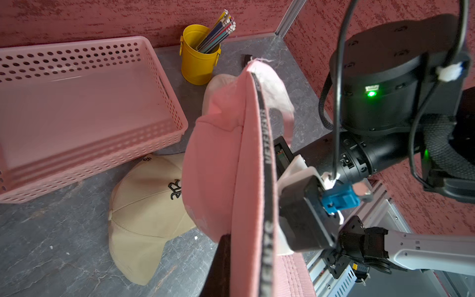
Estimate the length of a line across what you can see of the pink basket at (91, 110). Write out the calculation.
True span ≈ 26.5 cm
Edges: (82, 41), (94, 174)
Apparent span = sqrt((94 - 82)^2 + (174 - 41)^2) = 134 px
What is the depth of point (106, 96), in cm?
41.1
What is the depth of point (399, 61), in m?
0.115
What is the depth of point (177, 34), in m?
0.533
